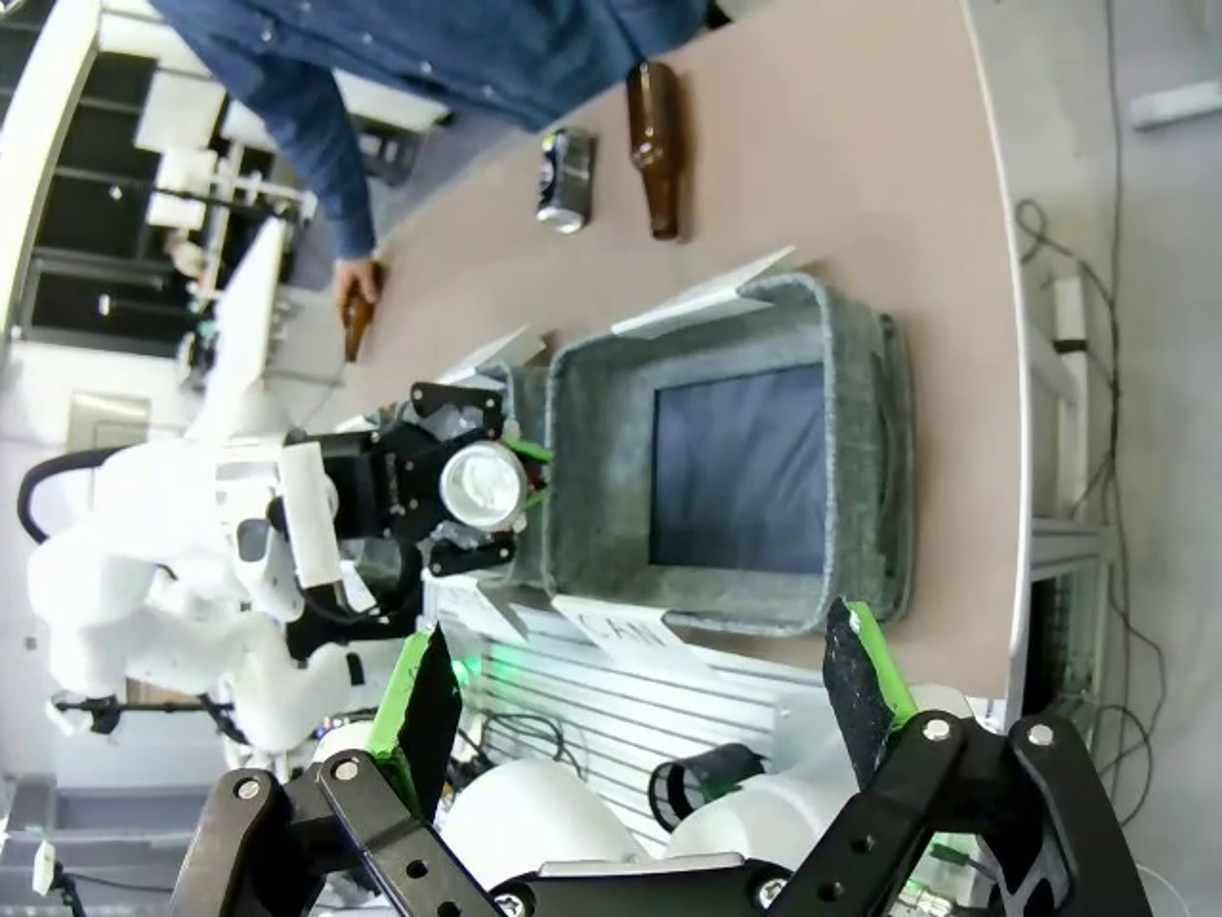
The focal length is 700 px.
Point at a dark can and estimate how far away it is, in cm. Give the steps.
Pixel: (562, 180)
Endpoints: (541, 178), (593, 182)
Size in pixels = sqrt((593 - 541)^2 + (182 - 178)^2) = 52 px
Real size: about 5.8 cm
Distance = focal length * real size / size in pixels = 700 * 5.8 / 52 = 78.1 cm
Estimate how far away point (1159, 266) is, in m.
0.940
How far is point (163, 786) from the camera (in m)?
4.305
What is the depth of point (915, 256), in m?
0.452
